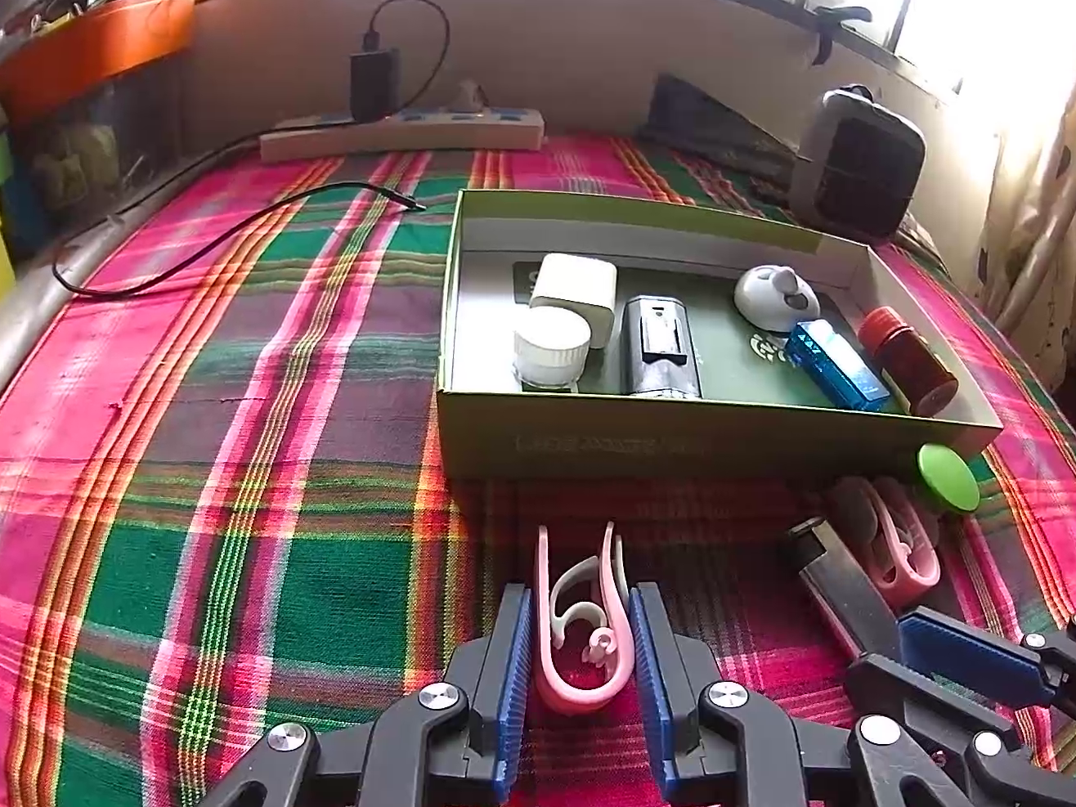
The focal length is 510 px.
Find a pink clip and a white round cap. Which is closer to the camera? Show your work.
Pink clip: pixel (583, 634), depth ≈ 12.5 cm
White round cap: pixel (553, 344), depth ≈ 16.4 cm
Depths: 12.5 < 16.4
Closer: pink clip
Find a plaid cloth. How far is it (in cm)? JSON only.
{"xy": [193, 504], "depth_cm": 12.8}
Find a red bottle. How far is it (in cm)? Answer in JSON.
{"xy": [908, 360], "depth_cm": 20.0}
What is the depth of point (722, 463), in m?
0.159
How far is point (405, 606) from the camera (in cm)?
12.3
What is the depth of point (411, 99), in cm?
39.1
